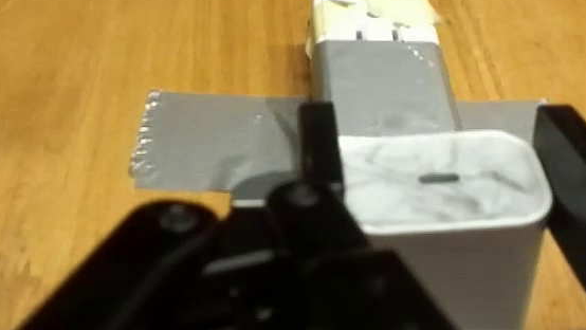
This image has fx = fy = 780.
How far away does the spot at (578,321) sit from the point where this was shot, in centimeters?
Approximately 22.5 centimeters.

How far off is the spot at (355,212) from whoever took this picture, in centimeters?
16.0 centimeters, roughly.

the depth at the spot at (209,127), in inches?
About 10.9 inches from the camera.

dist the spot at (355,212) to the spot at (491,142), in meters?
Close to 0.035 meters.

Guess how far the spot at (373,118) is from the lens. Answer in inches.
Somewhere near 9.4 inches.

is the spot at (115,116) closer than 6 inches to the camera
No.

